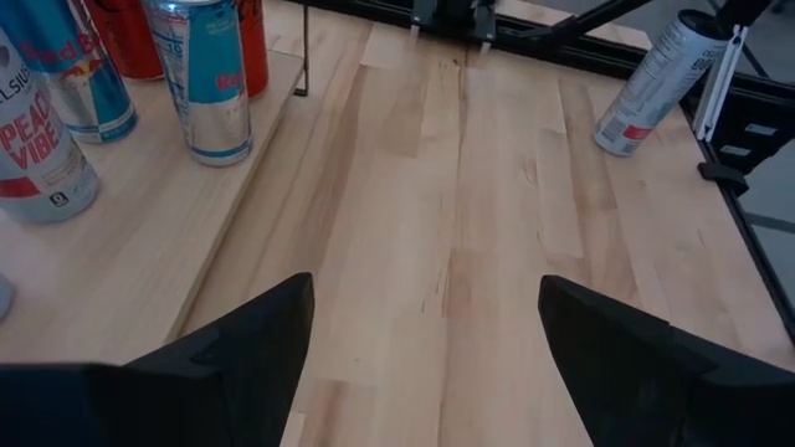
Should you shift left or right to be lined up with the red can located at (131, 44)? -> left
Is it the silver can located at (194, 25) or the white can located at (47, 175) that's closer to the gripper fingers? -> silver can
vertical offset of the red can located at (131, 44) from the tool axis in the gripper frame, in centimeters? Just the number. Count down as positive. -> -8.7
